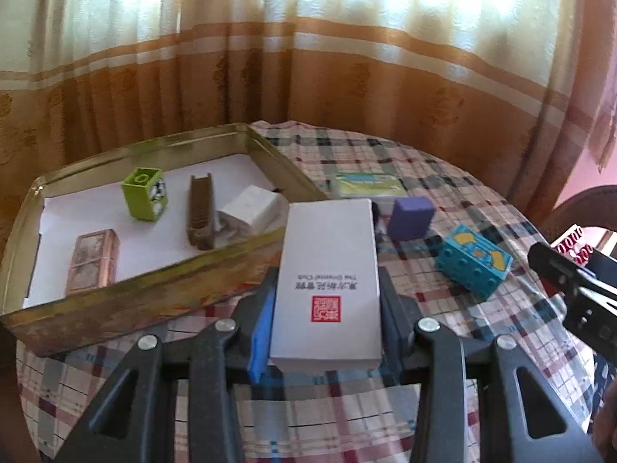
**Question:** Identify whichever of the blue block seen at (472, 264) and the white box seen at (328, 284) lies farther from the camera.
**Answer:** My answer is the blue block.

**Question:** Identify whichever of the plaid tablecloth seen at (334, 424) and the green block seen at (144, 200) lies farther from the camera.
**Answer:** My answer is the green block.

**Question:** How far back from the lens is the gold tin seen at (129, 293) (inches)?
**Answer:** I'd estimate 4.7in.

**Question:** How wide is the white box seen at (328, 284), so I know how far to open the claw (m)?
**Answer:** I'd estimate 0.040m.

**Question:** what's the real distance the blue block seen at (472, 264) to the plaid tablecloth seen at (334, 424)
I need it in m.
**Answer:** 0.162m

